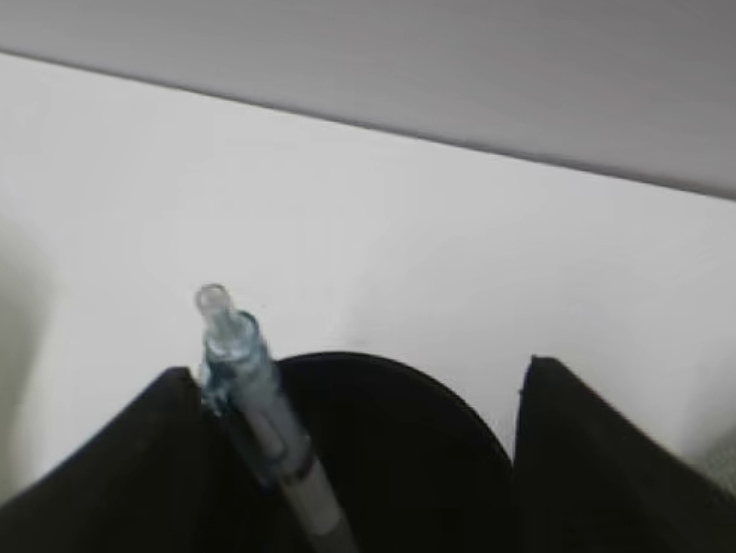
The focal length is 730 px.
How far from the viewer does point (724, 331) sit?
282 millimetres

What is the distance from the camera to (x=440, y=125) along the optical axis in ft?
0.97

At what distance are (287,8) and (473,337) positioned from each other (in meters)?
0.13

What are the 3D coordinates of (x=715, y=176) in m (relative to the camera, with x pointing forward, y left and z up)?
(0.295, -0.139, 0.040)

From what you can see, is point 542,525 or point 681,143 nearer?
point 542,525

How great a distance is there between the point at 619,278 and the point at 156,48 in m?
0.20

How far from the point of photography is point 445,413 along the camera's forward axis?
0.17 m

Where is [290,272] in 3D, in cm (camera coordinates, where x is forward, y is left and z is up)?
(27.8, 2.9, 0.1)

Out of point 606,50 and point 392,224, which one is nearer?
point 606,50

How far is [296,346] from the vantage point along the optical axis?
267 mm

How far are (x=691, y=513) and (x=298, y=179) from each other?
233mm

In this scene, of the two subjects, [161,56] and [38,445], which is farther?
[161,56]

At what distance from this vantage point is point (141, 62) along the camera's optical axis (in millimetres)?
298

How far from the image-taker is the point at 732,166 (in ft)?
0.94

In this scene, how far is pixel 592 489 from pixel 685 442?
0.20m

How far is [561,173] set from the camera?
0.995ft

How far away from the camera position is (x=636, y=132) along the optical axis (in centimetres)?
27.9
